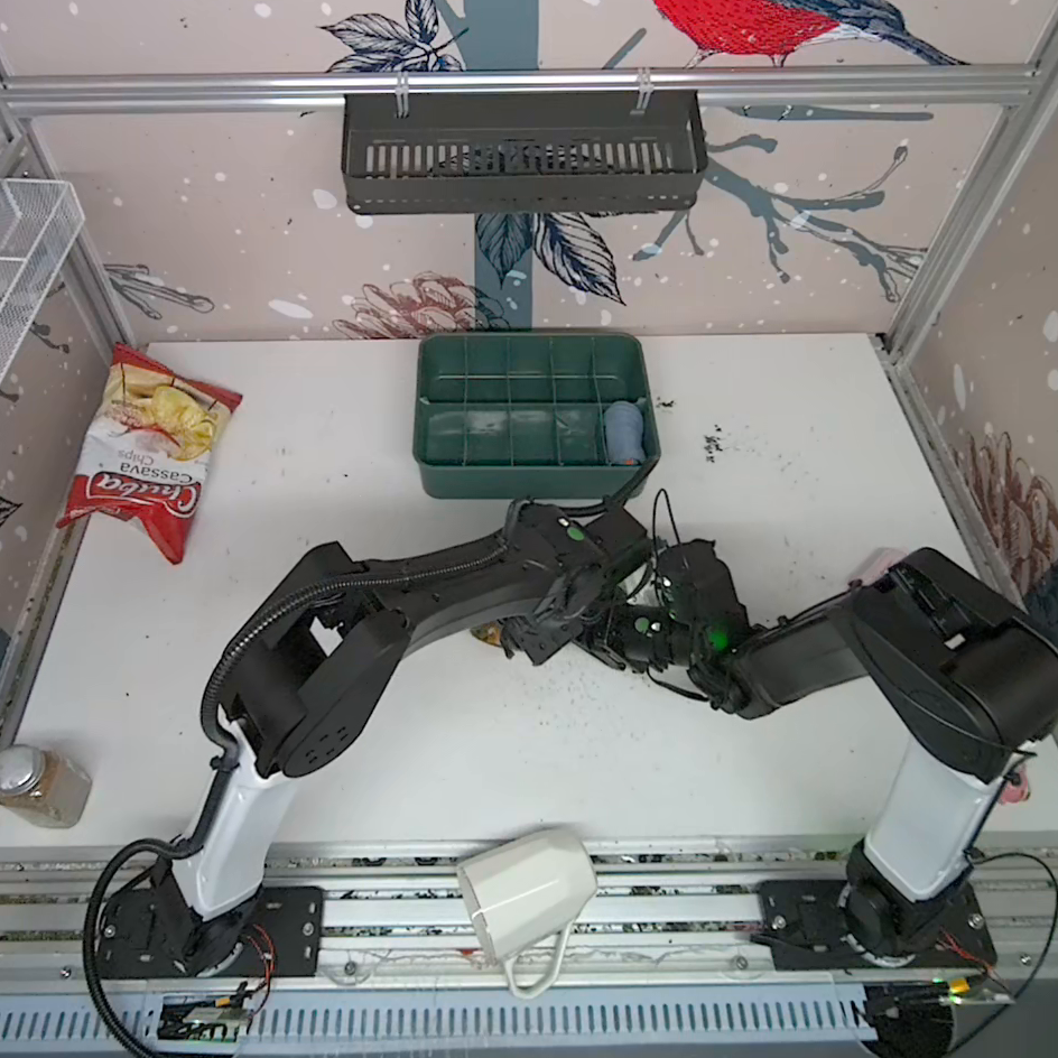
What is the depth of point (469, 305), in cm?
122.8
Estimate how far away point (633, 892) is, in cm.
77.3
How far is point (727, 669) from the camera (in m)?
0.728
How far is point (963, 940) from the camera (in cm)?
73.2
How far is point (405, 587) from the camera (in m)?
0.539
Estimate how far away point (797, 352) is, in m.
1.221
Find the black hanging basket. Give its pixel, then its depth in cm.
(401, 158), 94.7 cm
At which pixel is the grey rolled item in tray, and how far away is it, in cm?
(623, 425), 104.0 cm
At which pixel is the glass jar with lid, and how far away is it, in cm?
(49, 790), 76.2 cm
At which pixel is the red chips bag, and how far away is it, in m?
(156, 427), 1.052 m
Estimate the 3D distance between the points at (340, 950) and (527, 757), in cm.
24.6
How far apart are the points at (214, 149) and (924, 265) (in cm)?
99.0
